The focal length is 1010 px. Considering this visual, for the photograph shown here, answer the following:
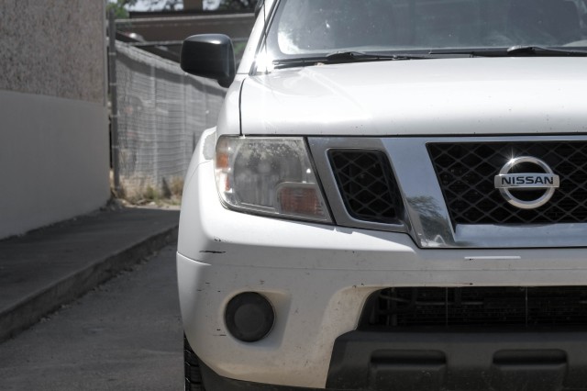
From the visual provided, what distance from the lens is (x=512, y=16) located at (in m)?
4.46

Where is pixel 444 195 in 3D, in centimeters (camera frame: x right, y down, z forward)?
(45, 0, 305)

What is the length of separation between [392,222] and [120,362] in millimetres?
2628

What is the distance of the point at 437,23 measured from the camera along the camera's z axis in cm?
441

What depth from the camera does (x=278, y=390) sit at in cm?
316

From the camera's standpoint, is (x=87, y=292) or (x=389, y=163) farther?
(x=87, y=292)

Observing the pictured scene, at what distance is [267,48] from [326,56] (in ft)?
1.07

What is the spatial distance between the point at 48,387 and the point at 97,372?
1.05 feet

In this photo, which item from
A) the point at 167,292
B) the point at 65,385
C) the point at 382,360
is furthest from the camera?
the point at 167,292

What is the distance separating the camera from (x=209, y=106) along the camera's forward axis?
20.4 meters

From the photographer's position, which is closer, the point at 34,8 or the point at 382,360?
the point at 382,360

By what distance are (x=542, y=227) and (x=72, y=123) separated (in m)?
9.20

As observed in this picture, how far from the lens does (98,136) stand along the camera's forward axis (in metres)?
12.6

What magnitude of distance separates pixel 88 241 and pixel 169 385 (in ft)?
15.0

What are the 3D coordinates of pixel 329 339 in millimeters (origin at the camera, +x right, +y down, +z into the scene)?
(108, 427, 3021)

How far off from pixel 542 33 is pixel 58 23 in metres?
7.85

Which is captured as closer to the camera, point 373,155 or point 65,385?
point 373,155

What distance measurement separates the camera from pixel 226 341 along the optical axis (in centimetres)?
309

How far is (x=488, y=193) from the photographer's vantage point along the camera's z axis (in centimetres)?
309

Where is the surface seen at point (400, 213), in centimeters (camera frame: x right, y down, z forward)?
(32, 5, 307)

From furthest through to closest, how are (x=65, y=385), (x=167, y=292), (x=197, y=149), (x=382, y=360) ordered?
(x=167, y=292)
(x=65, y=385)
(x=197, y=149)
(x=382, y=360)

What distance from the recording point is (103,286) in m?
7.68

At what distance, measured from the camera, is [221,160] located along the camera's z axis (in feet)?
10.9
